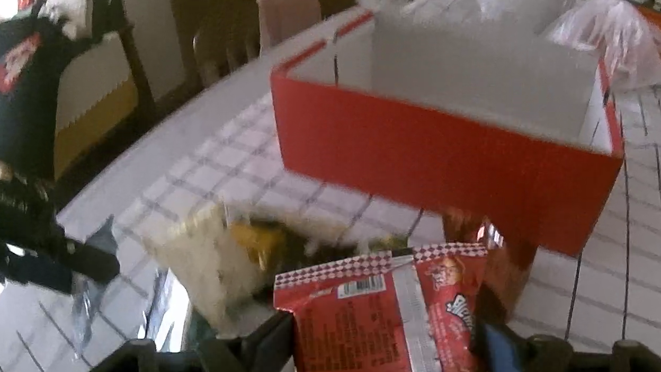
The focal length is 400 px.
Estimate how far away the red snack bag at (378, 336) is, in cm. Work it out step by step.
Actual span ≈ 5.9 cm
Endpoints: (295, 338), (471, 335)
Span in the image = sqrt((471 - 295)^2 + (338 - 335)^2) = 176 px
Distance = focal length * actual span / span in the image = 400 * 5.9 / 176 = 13.4 cm
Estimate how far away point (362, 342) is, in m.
0.12
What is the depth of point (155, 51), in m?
1.77
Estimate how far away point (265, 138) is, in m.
0.42
